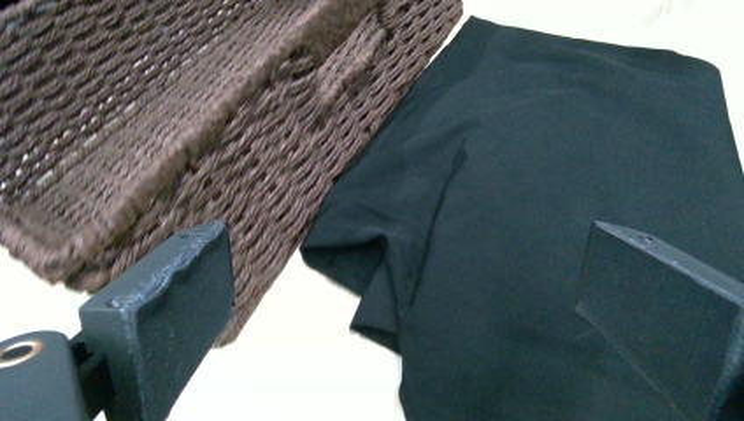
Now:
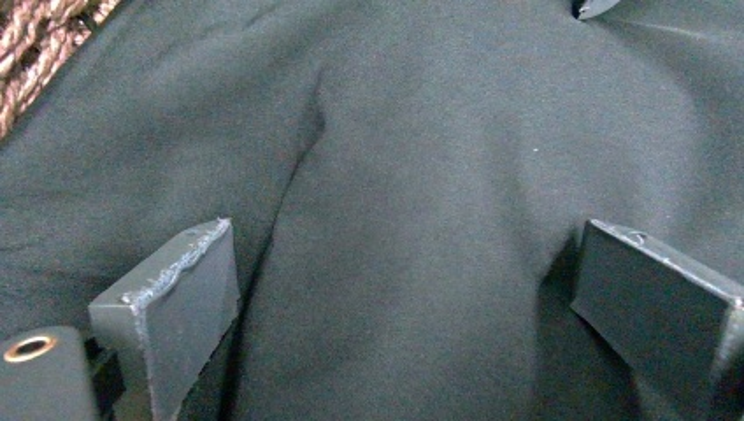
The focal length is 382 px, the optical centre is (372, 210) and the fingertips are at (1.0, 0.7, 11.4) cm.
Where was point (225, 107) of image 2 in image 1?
[428, 152]
